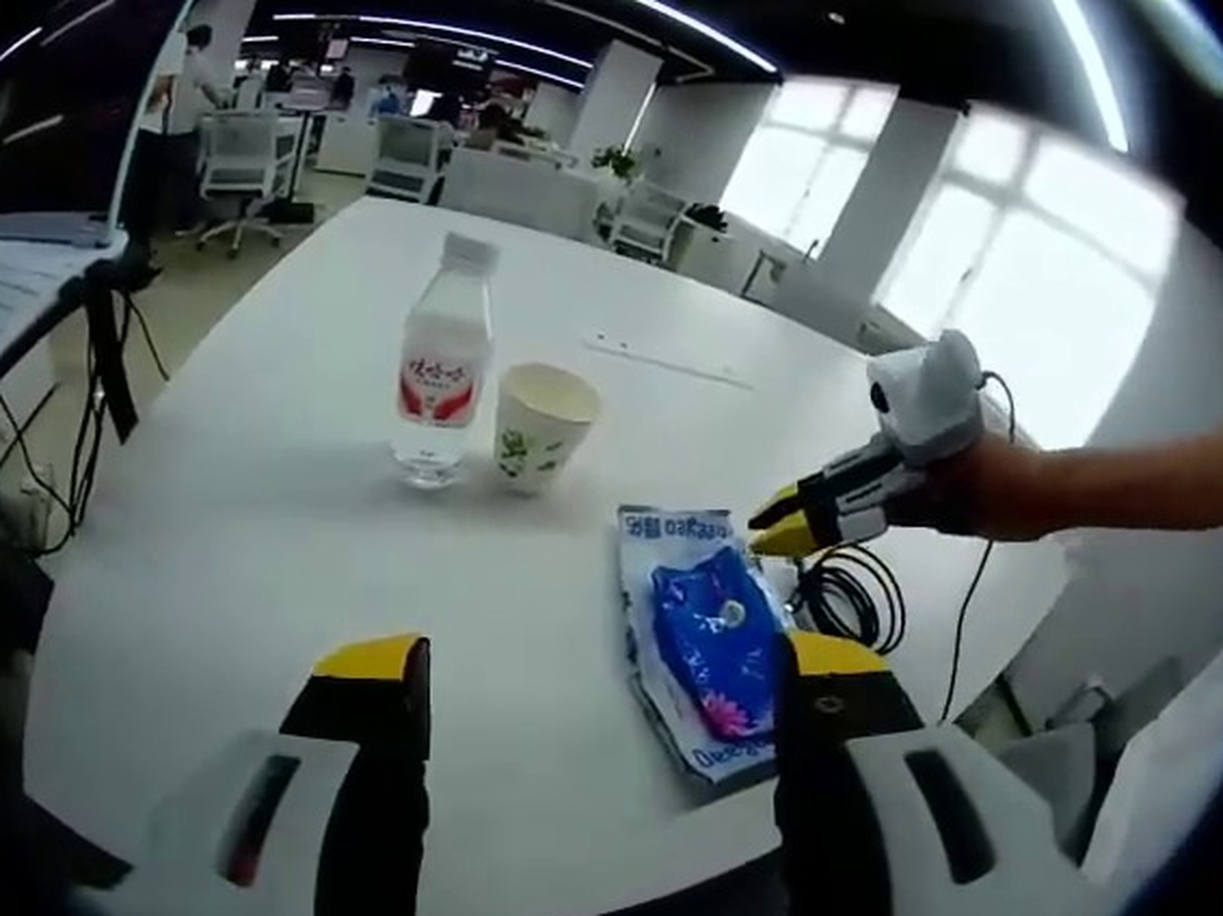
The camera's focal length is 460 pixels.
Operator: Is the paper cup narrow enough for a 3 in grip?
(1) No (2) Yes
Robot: 2
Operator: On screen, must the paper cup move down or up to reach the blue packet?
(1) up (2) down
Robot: 2
